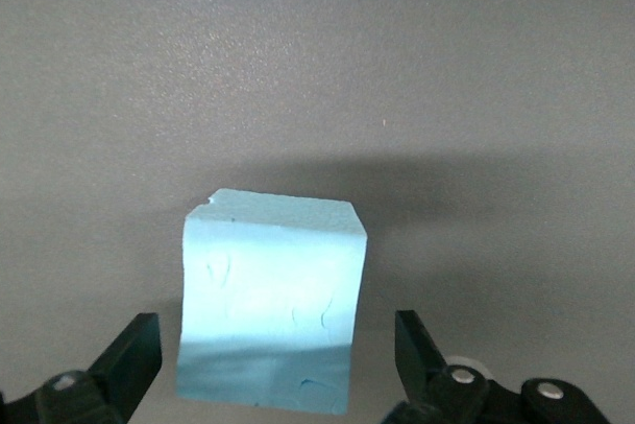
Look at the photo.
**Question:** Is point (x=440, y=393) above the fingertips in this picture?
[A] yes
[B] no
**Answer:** [B] no

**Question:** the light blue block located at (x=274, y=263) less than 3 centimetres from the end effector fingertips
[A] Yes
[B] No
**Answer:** [B] No

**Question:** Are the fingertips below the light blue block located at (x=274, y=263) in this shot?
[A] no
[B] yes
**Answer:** [B] yes

